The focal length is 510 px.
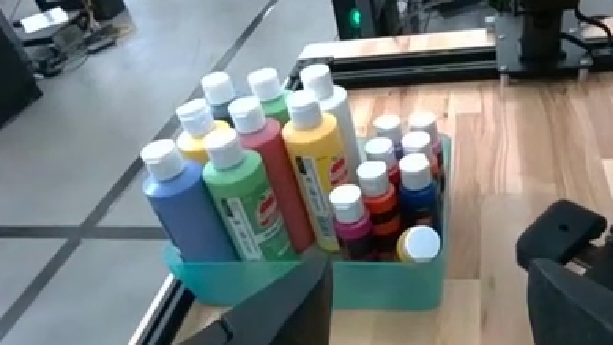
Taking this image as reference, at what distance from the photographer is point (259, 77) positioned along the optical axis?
0.495 m

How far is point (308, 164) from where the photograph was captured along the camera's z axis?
45.2 cm

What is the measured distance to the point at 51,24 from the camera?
3740mm

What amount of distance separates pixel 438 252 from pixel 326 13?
3.296 metres

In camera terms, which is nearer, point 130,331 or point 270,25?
point 130,331

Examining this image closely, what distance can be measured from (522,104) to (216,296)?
0.449m

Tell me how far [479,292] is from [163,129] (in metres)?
2.443

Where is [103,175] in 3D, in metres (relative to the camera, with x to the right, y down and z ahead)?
(-0.901, 0.019, 2.467)

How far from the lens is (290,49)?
3130 millimetres

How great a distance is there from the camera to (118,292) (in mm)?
1802

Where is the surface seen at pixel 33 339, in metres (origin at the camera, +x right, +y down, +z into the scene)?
(-0.852, 0.532, 1.730)

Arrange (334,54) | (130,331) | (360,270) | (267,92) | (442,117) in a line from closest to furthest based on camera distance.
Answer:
(360,270) → (267,92) → (442,117) → (334,54) → (130,331)

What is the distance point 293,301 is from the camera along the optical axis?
0.084 m

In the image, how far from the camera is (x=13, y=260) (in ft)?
6.912

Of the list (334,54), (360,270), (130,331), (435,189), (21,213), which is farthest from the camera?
(21,213)

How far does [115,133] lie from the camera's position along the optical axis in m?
2.781

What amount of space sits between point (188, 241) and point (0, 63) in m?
3.167

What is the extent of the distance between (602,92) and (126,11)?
4.260 metres

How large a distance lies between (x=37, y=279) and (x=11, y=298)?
9.4 cm

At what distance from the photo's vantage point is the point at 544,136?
1.907ft

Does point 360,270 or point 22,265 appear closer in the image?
point 360,270

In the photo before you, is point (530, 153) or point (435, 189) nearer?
point (435, 189)

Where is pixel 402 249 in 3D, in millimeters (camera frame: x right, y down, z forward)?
(75, 60, 389)
